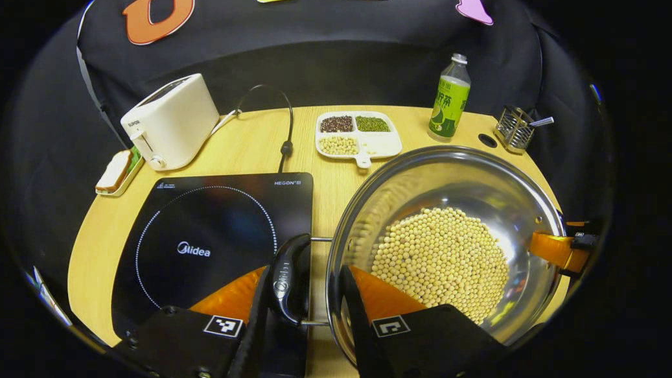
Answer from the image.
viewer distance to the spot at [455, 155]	20 centimetres.
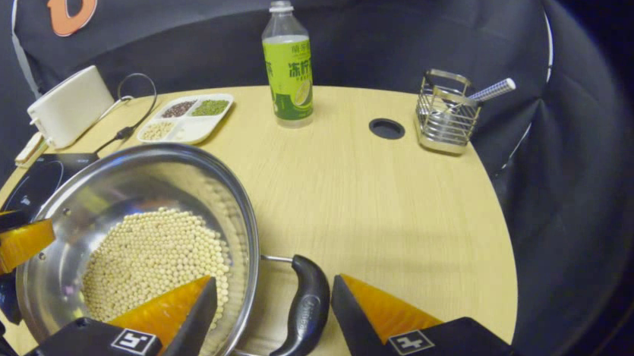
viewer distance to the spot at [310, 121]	38 centimetres.
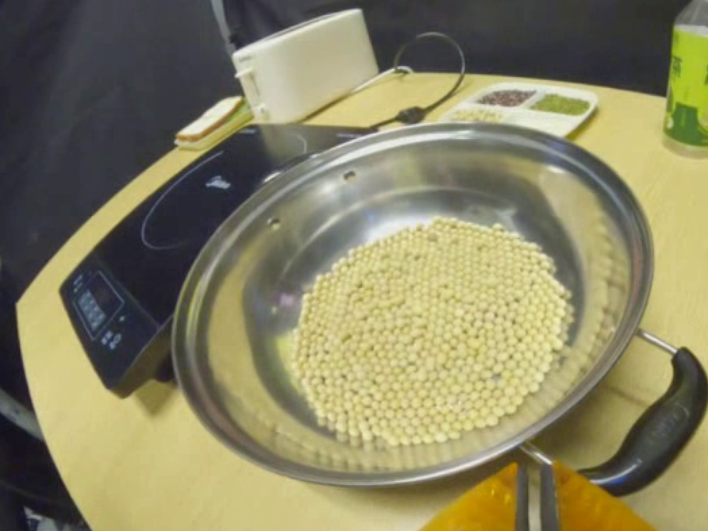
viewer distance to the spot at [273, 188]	32 centimetres.
